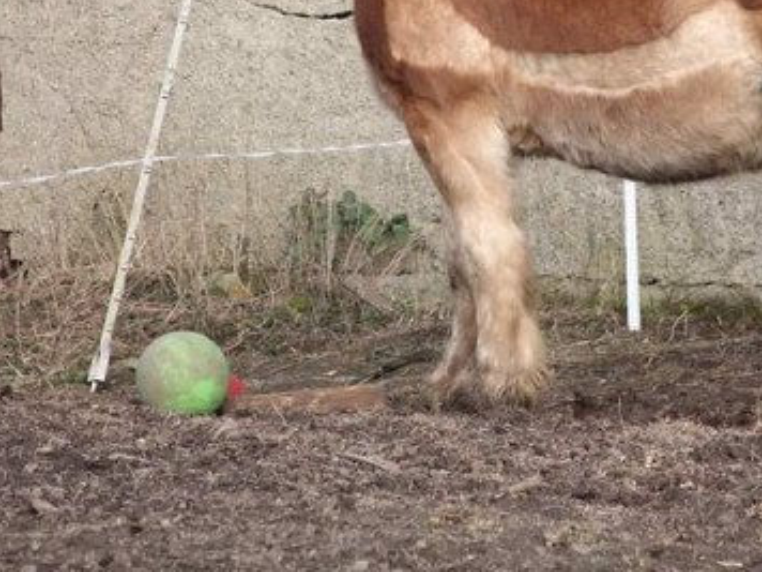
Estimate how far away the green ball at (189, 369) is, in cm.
1225.8
